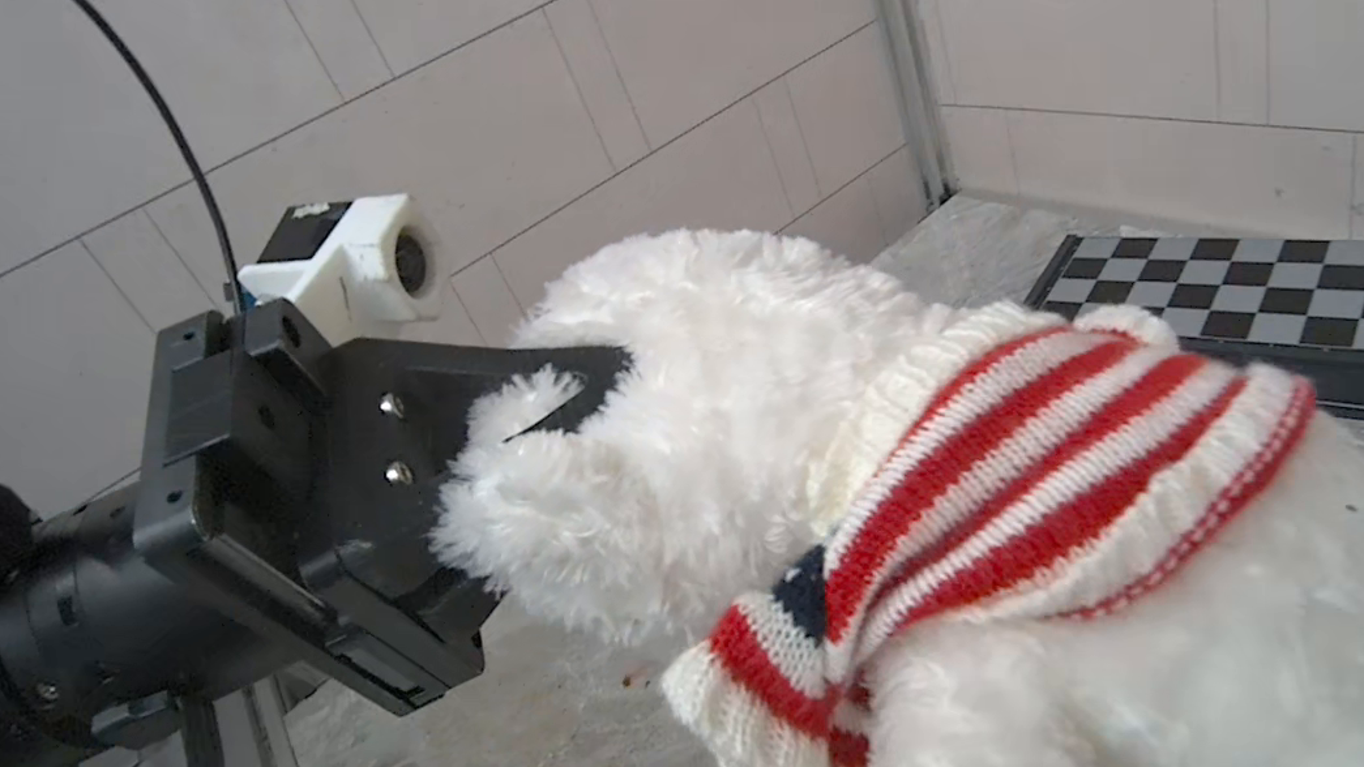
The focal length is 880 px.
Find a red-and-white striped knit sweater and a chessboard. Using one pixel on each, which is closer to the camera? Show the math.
Red-and-white striped knit sweater: pixel (1078, 462), depth ≈ 16.6 cm
Chessboard: pixel (1330, 309), depth ≈ 52.5 cm
Compare the depths: 16.6 < 52.5
Closer: red-and-white striped knit sweater
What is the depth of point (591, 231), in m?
0.734
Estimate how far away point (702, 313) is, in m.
0.215
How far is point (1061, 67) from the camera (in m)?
0.760
